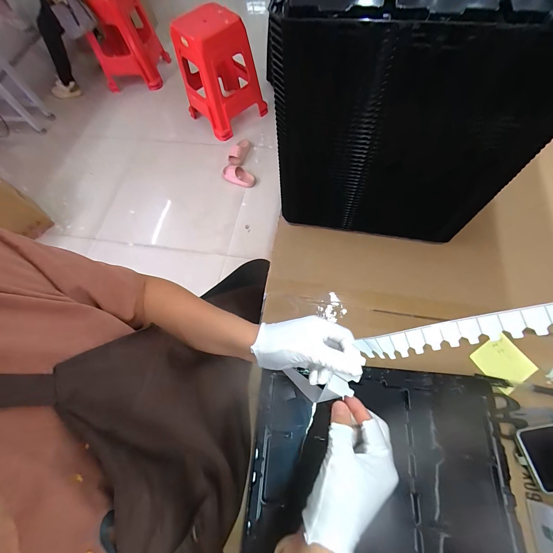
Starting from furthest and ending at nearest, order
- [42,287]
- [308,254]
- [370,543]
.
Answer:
[308,254]
[370,543]
[42,287]

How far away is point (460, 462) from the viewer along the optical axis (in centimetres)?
37.1

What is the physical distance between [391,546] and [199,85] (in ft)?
6.547

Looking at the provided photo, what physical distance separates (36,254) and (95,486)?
0.204 metres

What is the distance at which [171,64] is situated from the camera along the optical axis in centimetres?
169.5

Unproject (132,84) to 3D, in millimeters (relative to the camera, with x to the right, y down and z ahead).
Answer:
(-909, -1212, 1723)

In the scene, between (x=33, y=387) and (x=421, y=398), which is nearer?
(x=33, y=387)

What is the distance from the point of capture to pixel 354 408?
0.993 feet

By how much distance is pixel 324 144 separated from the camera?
40.4cm

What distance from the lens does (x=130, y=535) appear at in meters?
0.209

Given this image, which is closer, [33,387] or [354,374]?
[33,387]

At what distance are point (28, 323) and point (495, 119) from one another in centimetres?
52.4

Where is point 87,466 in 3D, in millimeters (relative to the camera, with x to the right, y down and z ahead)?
(-151, 152, 219)

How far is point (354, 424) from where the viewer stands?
31.1cm

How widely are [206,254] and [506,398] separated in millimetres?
1288

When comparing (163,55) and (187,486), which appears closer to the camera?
(187,486)

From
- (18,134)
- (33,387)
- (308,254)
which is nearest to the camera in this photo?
(33,387)

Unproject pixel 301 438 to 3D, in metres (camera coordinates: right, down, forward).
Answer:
(0.037, 0.238, 0.402)

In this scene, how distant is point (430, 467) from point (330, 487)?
20.8 centimetres

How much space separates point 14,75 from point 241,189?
4.626 feet

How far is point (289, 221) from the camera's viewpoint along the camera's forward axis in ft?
1.944

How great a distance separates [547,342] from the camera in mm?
466

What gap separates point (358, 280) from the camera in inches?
21.17
